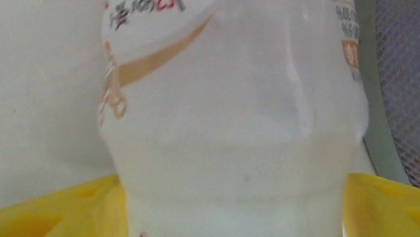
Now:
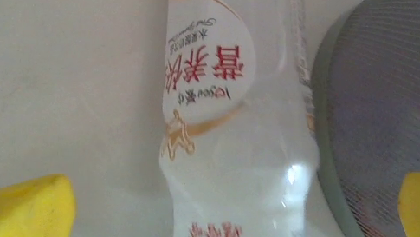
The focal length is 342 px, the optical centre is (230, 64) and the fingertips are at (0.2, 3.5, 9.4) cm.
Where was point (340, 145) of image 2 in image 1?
[397, 91]
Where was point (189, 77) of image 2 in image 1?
out of view
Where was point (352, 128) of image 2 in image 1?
[417, 64]
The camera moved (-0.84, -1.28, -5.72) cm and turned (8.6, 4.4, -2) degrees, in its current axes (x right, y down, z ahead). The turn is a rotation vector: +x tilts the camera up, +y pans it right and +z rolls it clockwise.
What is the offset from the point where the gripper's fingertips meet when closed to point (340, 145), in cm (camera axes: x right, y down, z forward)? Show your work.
Match in image 1: (397, 91)
Lens distortion: small
Corrected for the turn = (397, 91) rotated by (-8.6, -4.4, 2) degrees = (367, 147)
Shift in x = 367 − 340 = 27 px
Pixels from centre = 367 − 230 = 137 px
Depth = (focal length × move right − pixels from centre × move ahead) ÷ shift = (342 × (-0.84) − 137 × (-5.72)) ÷ 27 = (-287.28 − (-783.64)) ÷ 27 = 496.36 ÷ 27 = 18.4 cm
Right of the camera = (x − centre x) × depth ÷ focal length = (340 − 230) × 18.4 ÷ 342 = 5.9 cm
Down from the camera = (y − centre y) × depth ÷ focal length = (145 − 64) × 18.4 ÷ 342 = 4.4 cm
Offset = (right, down, depth) − fingertips = (5.9, 4.4, 18.4) − (0.2, 3.5, 9.4) = (5.7, 0.9, 9.0) cm
Would closing now pinch that exact spot? no
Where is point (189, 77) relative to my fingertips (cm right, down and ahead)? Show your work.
Match in image 1: out of view, so can't triangulate
Depth ≈ 12.6 cm
Right of the camera = (x − centre x) × depth ÷ focal length = (189 − 230) × 12.6 ÷ 342 = -1.5 cm
Down from the camera = (y − centre y) × depth ÷ focal length = (77 − 64) × 12.6 ÷ 342 = 0.5 cm
Offset = (right, down, depth) − fingertips = (-1.5, 0.5, 12.6) − (0.2, 3.5, 9.4) = (-1.7, -3.0, 3.2) cm
Would closing now pinch that exact spot? no
